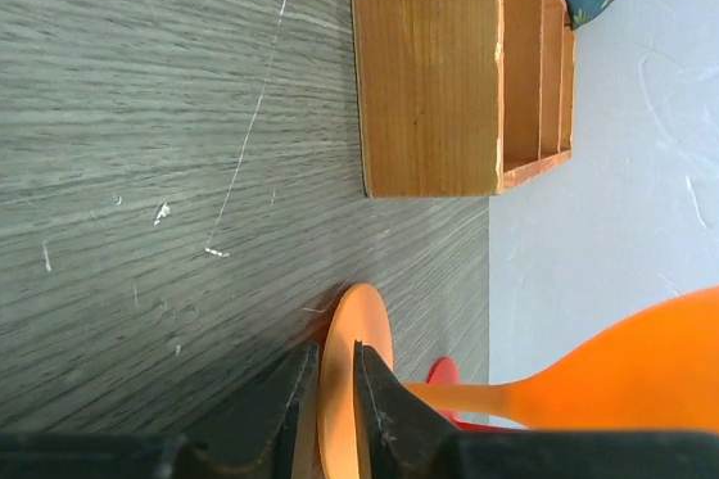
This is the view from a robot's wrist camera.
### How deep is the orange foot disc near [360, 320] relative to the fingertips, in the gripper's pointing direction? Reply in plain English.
Measured along the approach axis, the fingertips are short of the orange foot disc near [360, 320] by 23 millimetres.

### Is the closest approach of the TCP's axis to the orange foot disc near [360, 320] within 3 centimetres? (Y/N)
Y

